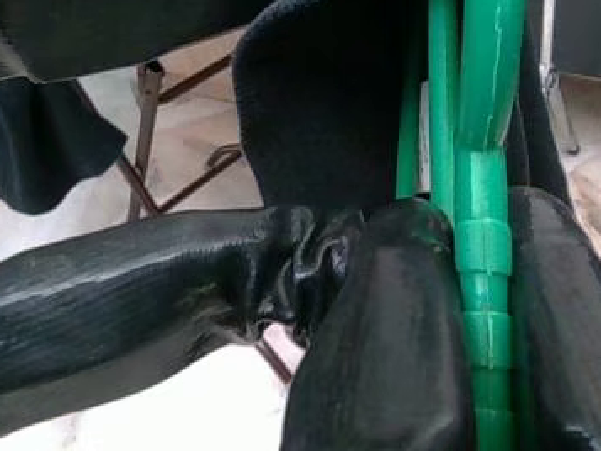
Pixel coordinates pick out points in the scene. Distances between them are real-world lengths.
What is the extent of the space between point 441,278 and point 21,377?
0.192ft

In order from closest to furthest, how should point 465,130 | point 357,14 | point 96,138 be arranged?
point 465,130 < point 357,14 < point 96,138

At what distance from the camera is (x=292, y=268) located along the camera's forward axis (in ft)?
0.318

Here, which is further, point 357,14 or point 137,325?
point 357,14

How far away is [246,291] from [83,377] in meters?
0.025

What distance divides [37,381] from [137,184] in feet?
3.437

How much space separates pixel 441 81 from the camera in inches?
3.69

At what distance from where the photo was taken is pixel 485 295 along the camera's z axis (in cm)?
6.9

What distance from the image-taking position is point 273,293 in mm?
98

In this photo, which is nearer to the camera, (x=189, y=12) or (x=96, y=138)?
(x=189, y=12)

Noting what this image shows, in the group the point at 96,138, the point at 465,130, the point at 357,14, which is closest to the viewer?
the point at 465,130

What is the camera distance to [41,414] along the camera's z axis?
0.101 m

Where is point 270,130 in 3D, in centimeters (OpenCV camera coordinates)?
(-0.6, -1.9, 13.7)

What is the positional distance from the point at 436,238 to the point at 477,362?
0.053 feet

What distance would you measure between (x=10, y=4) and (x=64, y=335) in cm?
7.5

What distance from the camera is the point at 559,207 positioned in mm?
80

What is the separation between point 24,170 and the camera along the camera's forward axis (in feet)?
2.367

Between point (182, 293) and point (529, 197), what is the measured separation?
4.7cm

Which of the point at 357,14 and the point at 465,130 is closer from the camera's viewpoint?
the point at 465,130

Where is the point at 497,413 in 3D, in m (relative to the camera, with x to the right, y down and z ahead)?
(0.019, 0.018, 0.062)

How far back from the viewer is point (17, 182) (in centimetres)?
73.2

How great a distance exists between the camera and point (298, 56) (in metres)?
0.125

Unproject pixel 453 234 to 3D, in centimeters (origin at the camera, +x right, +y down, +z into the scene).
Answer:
(1.8, 0.1, 7.7)
